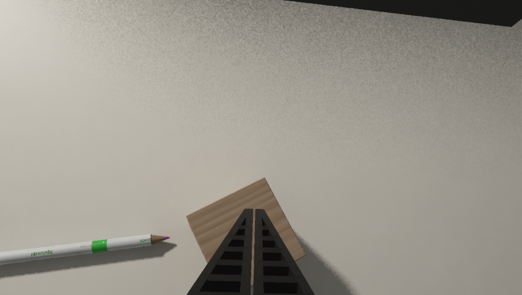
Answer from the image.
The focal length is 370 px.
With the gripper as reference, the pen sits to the left.
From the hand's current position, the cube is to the left.
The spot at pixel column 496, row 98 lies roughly 28 centimeters from the fingertips.
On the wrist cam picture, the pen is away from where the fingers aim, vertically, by 6 centimeters down.
